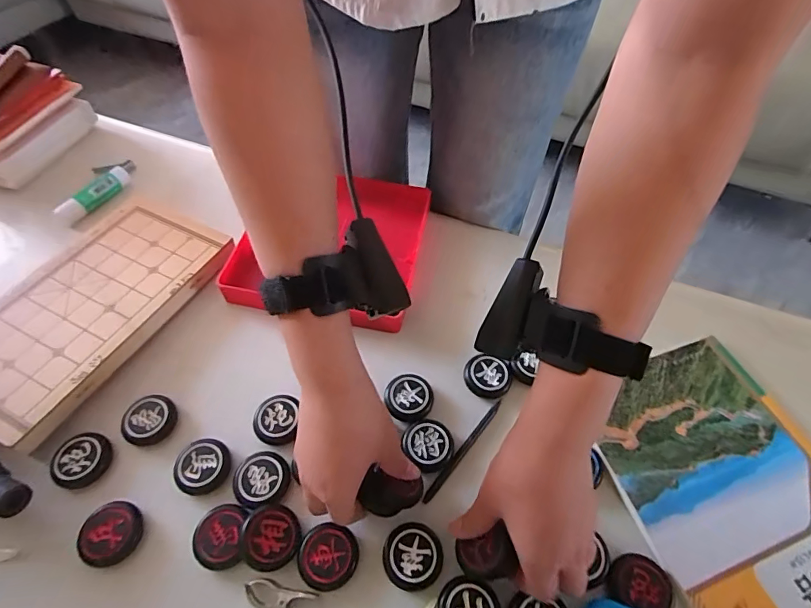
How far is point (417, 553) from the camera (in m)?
0.34
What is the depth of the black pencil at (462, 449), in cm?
39.4
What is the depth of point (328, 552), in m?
0.34
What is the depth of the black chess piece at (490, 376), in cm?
42.9
